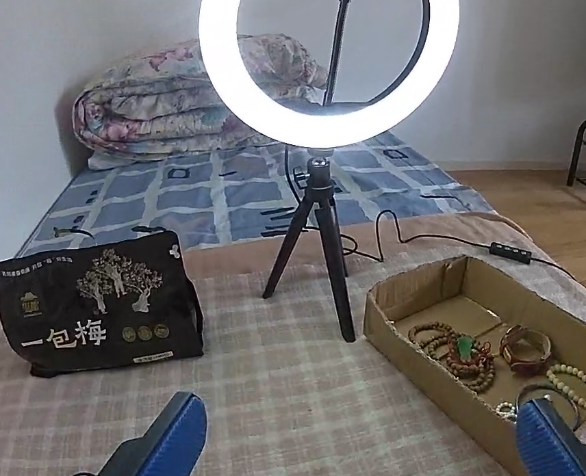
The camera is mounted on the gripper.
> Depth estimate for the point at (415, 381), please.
39.0 cm.
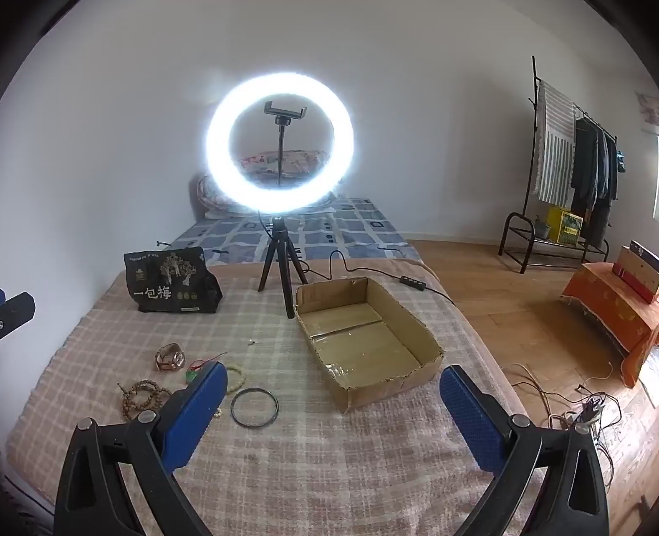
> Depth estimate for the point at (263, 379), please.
36.3 cm.
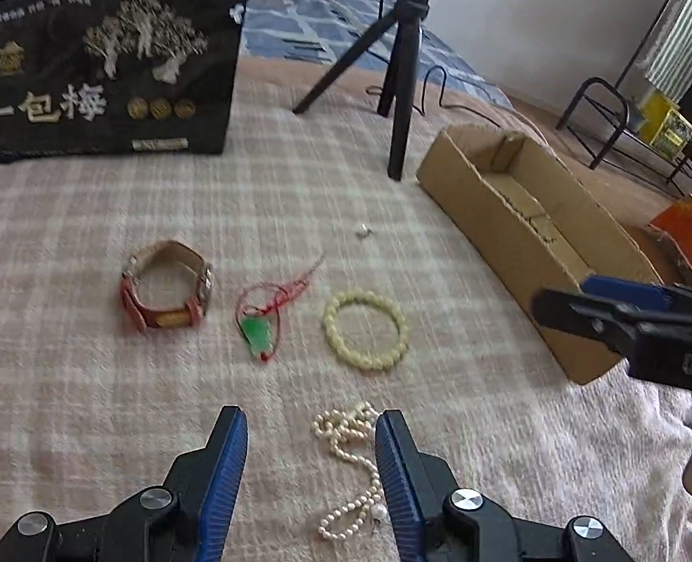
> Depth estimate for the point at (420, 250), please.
34.0 cm.
